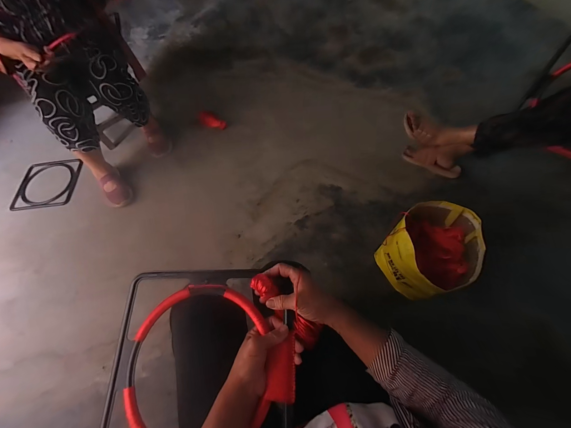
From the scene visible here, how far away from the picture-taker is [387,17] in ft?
5.07

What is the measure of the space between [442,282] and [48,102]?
1271 millimetres

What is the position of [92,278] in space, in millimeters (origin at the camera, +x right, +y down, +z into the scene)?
(-725, 243, 941)

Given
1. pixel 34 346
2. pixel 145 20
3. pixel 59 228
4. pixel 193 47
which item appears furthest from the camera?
pixel 145 20

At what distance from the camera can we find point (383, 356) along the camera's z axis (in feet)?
1.27

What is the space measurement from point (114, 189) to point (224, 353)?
0.97 m

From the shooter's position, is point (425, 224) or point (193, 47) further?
point (193, 47)

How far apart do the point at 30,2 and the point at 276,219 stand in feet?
3.42

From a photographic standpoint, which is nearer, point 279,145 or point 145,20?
point 279,145

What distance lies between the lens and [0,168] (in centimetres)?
121.5

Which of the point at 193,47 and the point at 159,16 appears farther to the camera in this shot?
the point at 159,16

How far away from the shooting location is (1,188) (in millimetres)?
1150

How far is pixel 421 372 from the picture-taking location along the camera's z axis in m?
0.36

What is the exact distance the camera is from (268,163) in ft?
3.68

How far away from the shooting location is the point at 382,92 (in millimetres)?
1305

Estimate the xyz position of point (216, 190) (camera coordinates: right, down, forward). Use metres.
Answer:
(-0.301, -0.102, 1.098)

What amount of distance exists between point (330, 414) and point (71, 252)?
43.28 inches

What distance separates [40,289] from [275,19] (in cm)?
194.0

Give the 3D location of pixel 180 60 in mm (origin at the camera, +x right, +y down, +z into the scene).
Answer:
(-647, -945, 1544)

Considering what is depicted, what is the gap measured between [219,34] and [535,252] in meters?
2.12

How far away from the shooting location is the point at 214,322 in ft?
1.50

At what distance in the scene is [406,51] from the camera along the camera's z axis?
148.5 cm

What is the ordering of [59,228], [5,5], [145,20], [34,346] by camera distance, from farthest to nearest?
[145,20]
[59,228]
[34,346]
[5,5]
